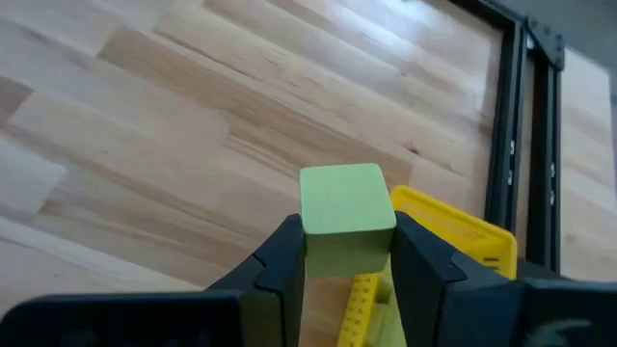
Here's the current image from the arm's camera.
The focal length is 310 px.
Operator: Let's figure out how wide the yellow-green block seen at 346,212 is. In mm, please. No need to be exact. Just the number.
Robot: 29
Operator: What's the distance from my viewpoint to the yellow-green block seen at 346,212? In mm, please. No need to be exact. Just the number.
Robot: 99
